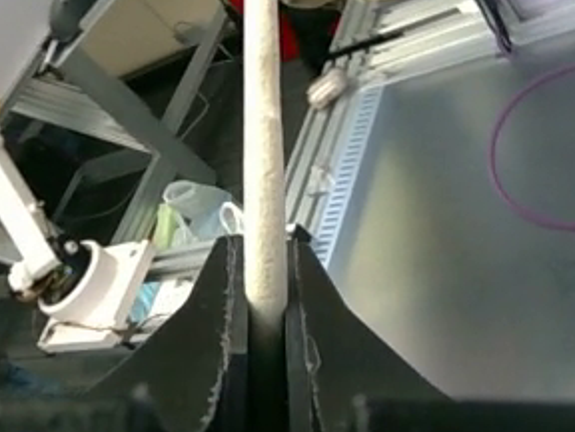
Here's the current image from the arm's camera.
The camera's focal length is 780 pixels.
Does pixel column 44, row 95 sit beyond the 1 m mark from the camera? (Y/N) Y
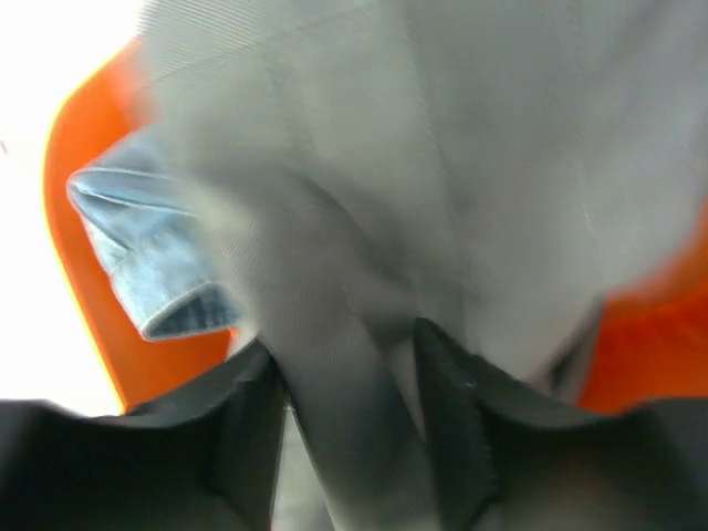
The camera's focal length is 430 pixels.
Does pixel column 278, row 427 sit beyond the 0.063 m mark from the camera? (Y/N) Y
